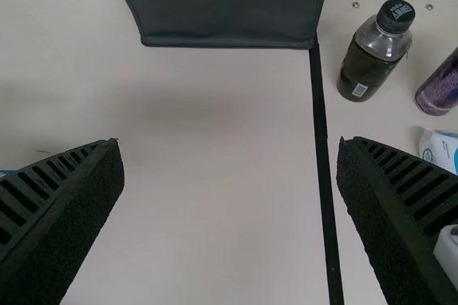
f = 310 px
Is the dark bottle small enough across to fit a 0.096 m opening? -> yes
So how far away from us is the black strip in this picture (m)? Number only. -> 0.465
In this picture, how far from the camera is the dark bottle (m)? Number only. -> 0.399
